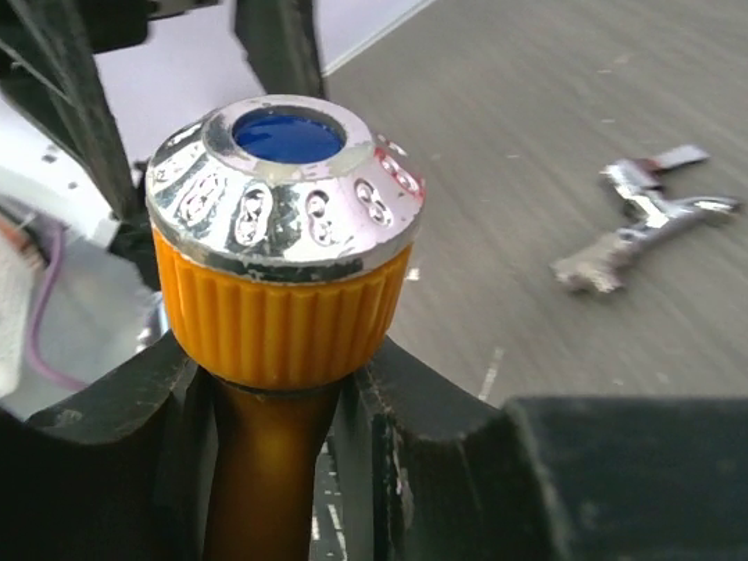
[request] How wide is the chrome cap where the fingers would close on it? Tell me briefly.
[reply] Around 38 millimetres, I'd say.
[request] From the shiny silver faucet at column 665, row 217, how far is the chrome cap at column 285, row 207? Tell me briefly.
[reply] ~385 millimetres
